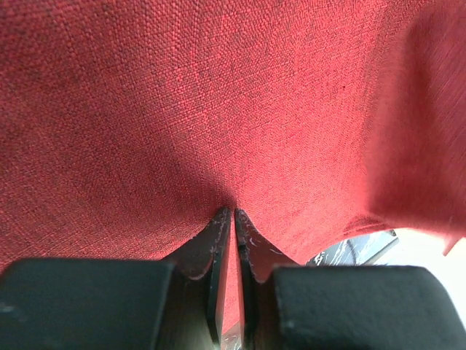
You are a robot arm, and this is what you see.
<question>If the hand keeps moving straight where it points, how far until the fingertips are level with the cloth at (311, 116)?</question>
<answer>I'd say 4.3 centimeters.</answer>
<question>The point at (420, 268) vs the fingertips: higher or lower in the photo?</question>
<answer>The point at (420, 268) is lower in the photo.</answer>
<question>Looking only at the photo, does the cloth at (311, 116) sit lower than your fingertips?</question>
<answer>No.</answer>
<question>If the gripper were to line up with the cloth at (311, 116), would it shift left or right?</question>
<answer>For the cloth at (311, 116), it's right.</answer>
